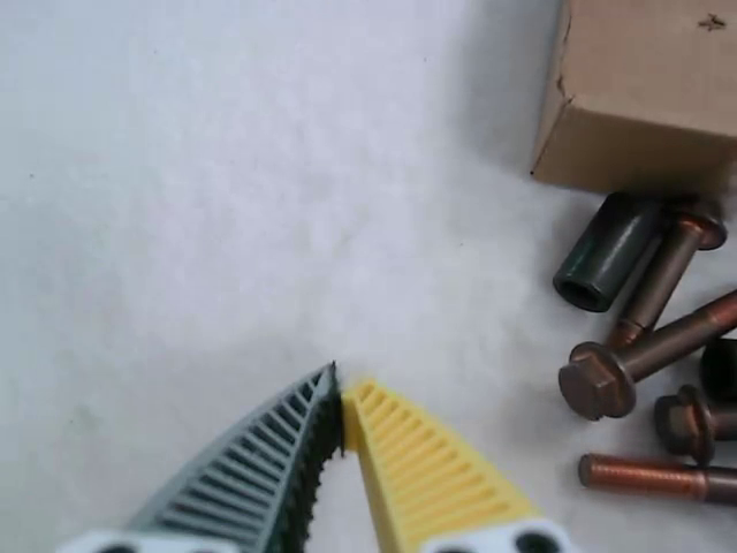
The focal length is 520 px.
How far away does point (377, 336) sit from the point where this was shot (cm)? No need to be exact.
The range from the camera to point (377, 336) is 17 centimeters.
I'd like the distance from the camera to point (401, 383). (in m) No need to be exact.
From the viewpoint of this photo, point (401, 383) is 0.16 meters away.
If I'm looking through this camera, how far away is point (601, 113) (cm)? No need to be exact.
The distance between the lens and point (601, 113) is 14 centimeters.
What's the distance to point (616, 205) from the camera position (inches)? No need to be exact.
Point (616, 205) appears at a camera distance of 7 inches.
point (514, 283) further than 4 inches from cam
yes
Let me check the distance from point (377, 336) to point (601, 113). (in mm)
distance from point (377, 336) to point (601, 113) is roughly 92 millimeters
